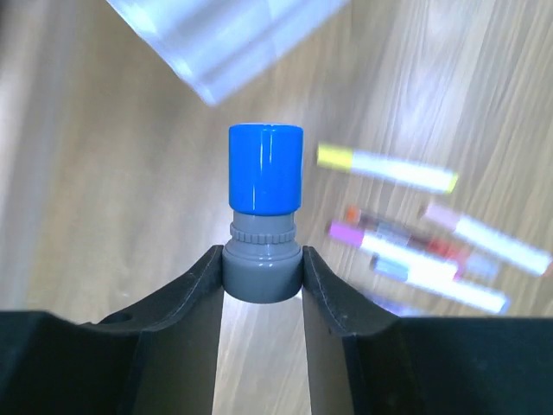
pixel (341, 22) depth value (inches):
11.9
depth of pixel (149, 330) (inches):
2.4
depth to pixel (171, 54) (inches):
8.7
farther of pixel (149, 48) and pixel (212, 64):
pixel (149, 48)
